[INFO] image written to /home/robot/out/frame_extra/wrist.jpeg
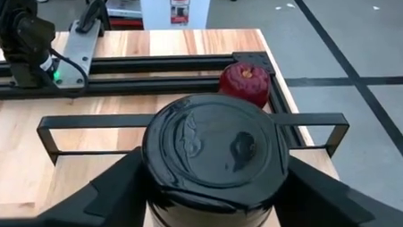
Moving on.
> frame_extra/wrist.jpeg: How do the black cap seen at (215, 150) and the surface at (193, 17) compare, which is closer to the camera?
the black cap seen at (215, 150)
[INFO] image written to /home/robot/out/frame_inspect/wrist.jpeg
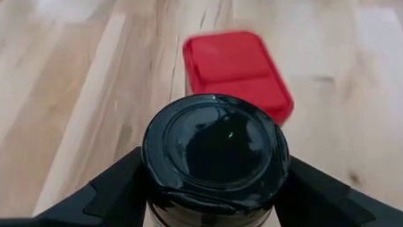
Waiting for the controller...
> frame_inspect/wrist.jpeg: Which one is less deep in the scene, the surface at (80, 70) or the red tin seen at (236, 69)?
the red tin seen at (236, 69)
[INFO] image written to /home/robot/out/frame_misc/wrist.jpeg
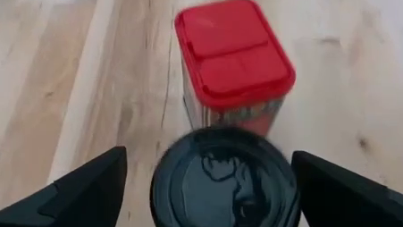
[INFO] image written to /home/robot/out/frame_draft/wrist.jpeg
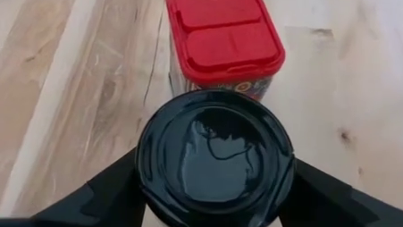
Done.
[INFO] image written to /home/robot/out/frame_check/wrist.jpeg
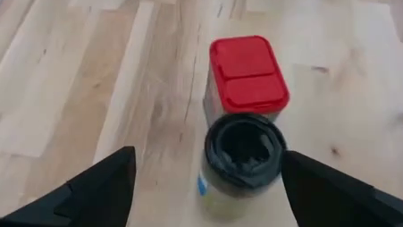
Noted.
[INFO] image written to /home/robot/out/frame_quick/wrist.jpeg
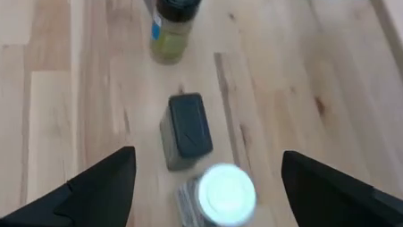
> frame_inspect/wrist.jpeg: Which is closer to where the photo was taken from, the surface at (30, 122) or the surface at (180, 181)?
the surface at (180, 181)
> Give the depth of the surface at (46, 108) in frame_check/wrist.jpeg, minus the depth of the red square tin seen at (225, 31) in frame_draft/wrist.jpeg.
143 millimetres
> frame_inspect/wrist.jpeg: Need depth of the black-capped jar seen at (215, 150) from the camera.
around 83 millimetres
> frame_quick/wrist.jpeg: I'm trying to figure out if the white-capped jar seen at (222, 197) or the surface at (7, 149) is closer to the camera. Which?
the white-capped jar seen at (222, 197)
